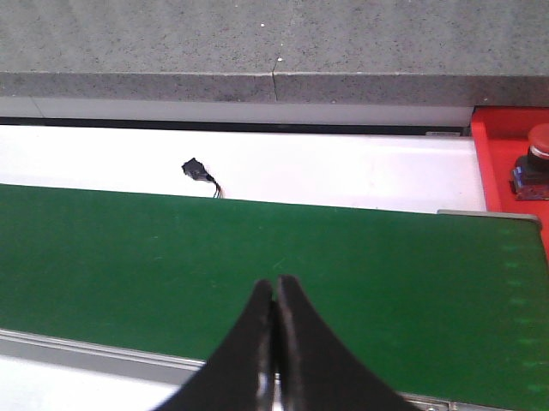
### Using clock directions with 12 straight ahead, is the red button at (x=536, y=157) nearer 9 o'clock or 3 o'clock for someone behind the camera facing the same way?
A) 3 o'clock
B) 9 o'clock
A

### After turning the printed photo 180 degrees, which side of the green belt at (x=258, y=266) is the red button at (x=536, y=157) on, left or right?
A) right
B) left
B

